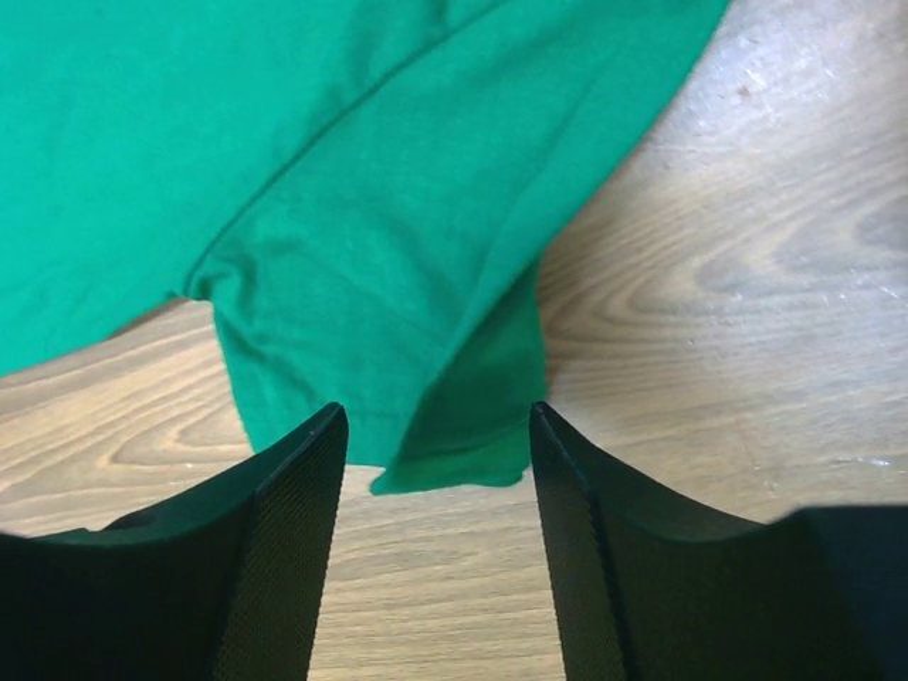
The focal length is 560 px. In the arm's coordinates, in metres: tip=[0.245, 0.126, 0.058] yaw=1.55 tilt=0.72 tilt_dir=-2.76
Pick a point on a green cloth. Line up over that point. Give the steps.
Green cloth: at (355, 173)
Where the gripper would land: (473, 381)
Offset right in the picture: about -0.043 m
Offset up in the picture: about 0.066 m
Picture right, in the arm's axes = (cos(yaw), sin(yaw)) = (cos(1.55), sin(1.55)) = (0.021, 1.000)
Picture up, in the arm's axes = (-sin(yaw), cos(yaw)) = (-1.000, 0.021)
Move = offset right * picture right + offset up * picture up = -0.043 * (0.021, 1.000) + 0.066 * (-1.000, 0.021) = (-0.067, -0.042) m
Goal = tip + move = (0.245, 0.126) + (-0.067, -0.042) = (0.178, 0.084) m
Length of the move = sqrt((-0.067)^2 + (-0.042)^2) = 0.079 m
Lined up before moving (within 0.02 m)? 0.079 >= 0.02, so no
